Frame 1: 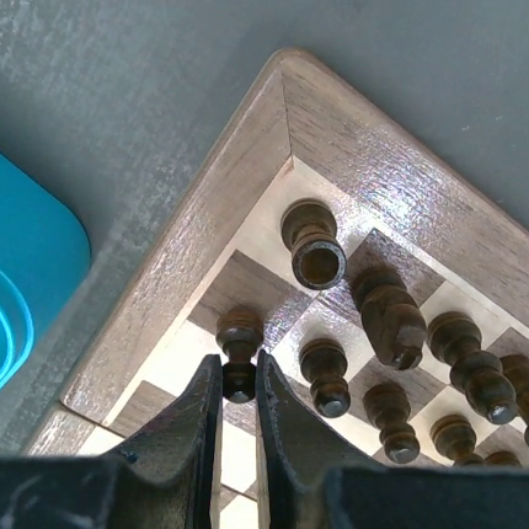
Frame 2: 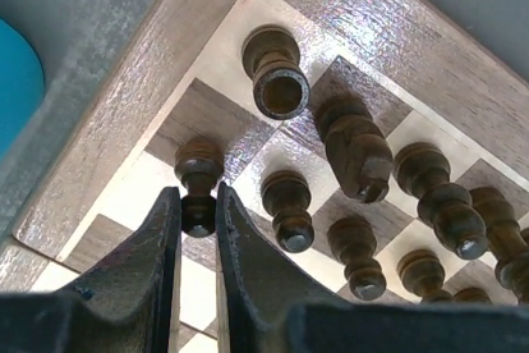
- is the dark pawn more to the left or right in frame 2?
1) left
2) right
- 2
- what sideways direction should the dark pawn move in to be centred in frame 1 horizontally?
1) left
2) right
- 1
